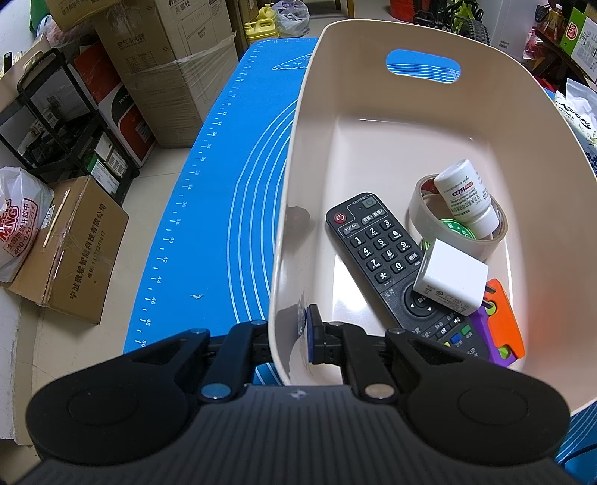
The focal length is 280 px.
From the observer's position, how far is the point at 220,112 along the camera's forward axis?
31.7cm

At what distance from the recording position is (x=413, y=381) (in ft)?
0.210

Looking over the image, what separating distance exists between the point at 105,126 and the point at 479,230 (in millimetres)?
1009

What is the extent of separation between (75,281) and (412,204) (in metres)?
0.811

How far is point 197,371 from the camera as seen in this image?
7.6 cm

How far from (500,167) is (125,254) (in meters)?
0.951

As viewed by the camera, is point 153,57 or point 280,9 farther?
point 280,9

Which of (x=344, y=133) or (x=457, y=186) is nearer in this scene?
(x=457, y=186)

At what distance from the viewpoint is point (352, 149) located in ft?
0.880

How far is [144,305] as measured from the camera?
21.7 cm

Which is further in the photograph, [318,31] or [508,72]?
[318,31]

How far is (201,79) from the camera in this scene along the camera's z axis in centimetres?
72.6

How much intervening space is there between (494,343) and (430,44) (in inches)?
10.62

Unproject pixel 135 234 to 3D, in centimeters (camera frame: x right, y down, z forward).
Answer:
(-53.8, -3.5, 80.1)

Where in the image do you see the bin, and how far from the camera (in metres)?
(283, 261), 0.103 metres

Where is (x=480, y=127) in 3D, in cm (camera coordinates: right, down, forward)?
(20.6, -13.3, 24.8)

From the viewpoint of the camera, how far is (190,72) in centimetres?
66.3

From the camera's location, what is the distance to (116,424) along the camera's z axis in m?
0.041
